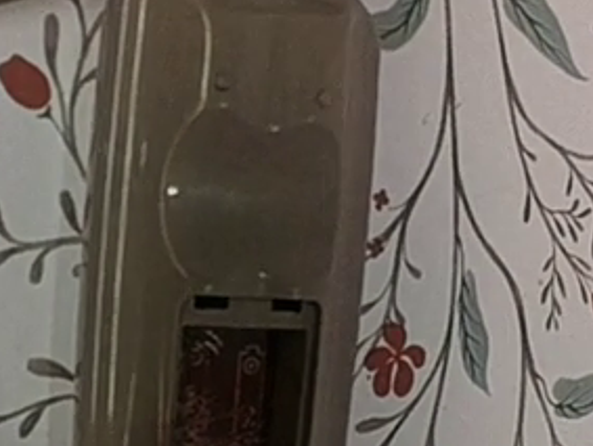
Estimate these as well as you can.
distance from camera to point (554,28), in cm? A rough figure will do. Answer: 17cm.
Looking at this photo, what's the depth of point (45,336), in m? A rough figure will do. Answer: 0.12m.
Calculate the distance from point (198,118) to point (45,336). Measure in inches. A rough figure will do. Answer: 2in.
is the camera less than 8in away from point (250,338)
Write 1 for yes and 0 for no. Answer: 1
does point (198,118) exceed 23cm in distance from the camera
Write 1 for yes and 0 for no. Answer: 0
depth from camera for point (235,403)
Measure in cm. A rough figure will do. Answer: 11cm.
